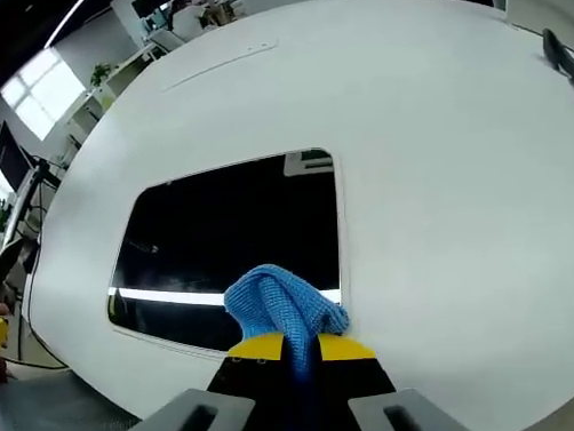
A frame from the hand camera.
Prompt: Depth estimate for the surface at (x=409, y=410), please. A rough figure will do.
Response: Close to 0.04 metres.

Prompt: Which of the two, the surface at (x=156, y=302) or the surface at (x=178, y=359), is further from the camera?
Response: The surface at (x=156, y=302), I'd say.

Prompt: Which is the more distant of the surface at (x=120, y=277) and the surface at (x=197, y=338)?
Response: The surface at (x=120, y=277) is more distant.

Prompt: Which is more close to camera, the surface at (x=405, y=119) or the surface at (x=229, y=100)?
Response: The surface at (x=405, y=119) is closer.

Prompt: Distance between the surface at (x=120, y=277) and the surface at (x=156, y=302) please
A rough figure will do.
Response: Roughly 0.07 metres in a straight line.

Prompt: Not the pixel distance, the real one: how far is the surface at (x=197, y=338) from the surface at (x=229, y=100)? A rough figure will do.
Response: Approximately 0.30 metres.

